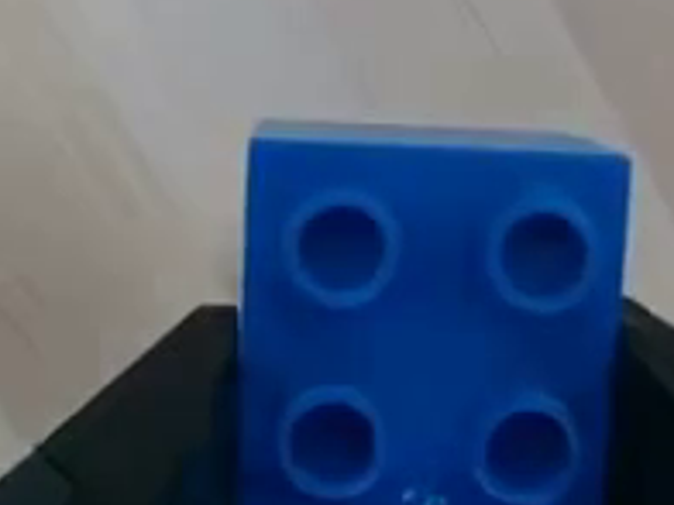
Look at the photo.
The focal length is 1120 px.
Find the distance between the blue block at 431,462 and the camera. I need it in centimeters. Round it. 9 cm
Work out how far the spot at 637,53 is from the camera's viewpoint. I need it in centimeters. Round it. 24 cm
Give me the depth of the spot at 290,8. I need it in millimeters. 217 mm
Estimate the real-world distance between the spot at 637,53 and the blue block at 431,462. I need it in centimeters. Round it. 17 cm
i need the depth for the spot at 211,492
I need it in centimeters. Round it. 8 cm
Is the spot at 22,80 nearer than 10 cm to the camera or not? No
